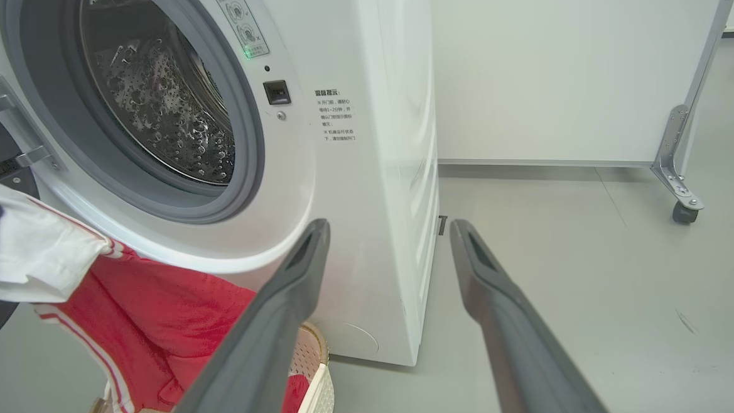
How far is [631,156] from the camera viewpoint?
801mm

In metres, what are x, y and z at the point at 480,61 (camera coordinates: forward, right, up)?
(0.779, 0.284, 0.364)

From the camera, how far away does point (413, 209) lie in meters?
0.451

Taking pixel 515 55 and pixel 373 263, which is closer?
pixel 373 263

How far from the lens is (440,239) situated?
2.616ft

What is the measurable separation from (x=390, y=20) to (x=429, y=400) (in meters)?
0.534

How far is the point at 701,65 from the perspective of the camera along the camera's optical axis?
651mm

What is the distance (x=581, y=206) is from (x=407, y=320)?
0.668m

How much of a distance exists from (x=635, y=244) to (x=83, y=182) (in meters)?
1.068

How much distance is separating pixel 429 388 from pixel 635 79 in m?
0.835

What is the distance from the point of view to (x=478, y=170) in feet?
3.456

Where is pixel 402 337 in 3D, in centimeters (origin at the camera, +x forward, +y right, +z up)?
(45.4, 5.3, -19.7)

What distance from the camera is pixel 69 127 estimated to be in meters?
0.414

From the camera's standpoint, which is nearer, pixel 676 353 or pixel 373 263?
pixel 373 263

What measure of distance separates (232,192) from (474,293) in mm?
355

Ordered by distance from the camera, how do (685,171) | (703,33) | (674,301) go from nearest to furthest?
1. (674,301)
2. (703,33)
3. (685,171)

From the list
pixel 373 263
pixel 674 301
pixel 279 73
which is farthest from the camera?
pixel 674 301

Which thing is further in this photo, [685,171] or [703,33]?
[685,171]

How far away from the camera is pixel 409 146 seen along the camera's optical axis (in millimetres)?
414

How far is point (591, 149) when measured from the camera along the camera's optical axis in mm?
821

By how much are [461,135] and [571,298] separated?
20.37 inches

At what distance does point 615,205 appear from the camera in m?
0.788

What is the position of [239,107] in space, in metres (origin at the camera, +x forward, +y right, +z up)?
(0.313, -0.127, 0.098)
